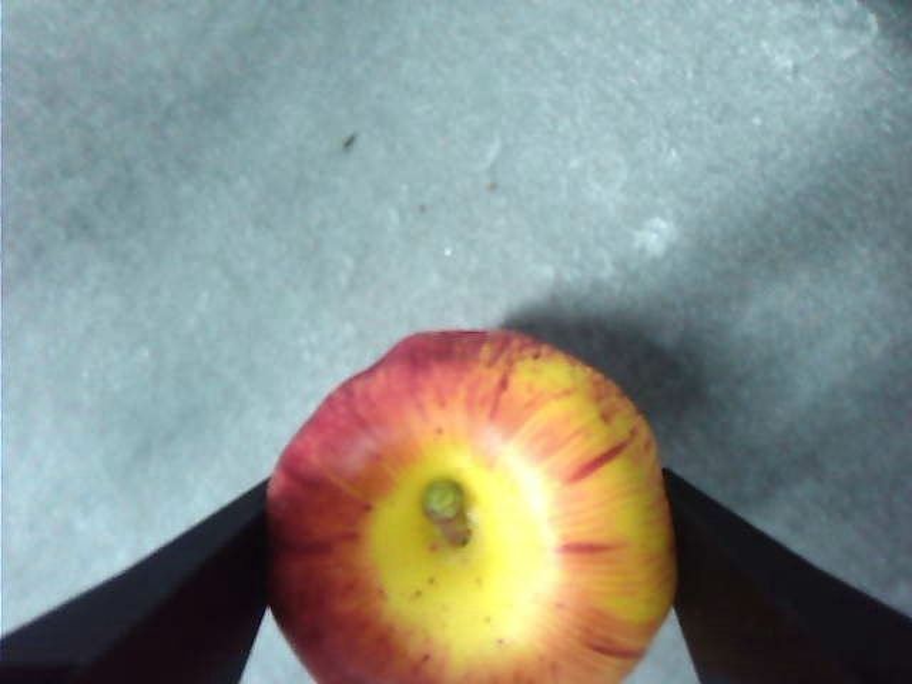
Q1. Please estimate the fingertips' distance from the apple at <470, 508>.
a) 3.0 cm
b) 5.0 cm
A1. a

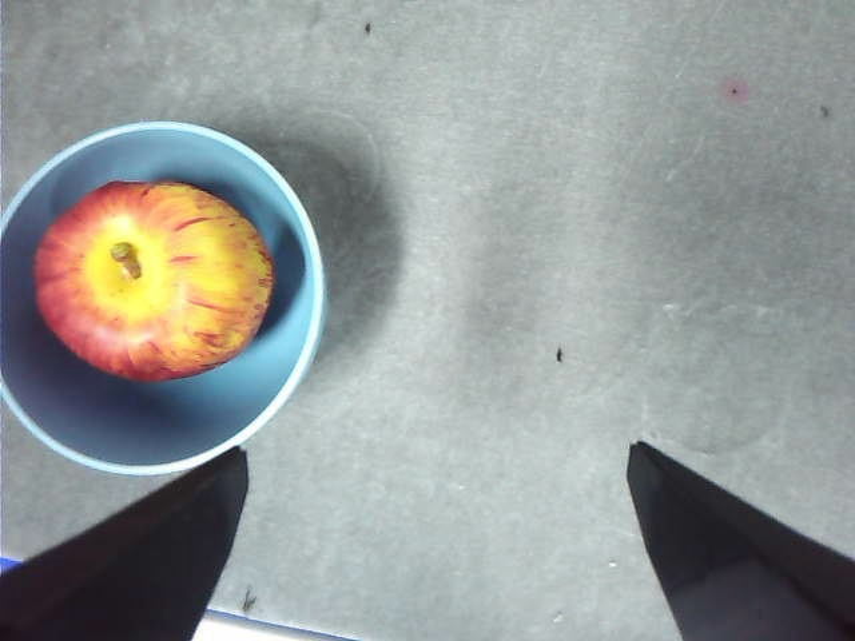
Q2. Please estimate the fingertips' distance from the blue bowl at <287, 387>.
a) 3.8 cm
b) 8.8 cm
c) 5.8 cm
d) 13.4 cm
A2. b

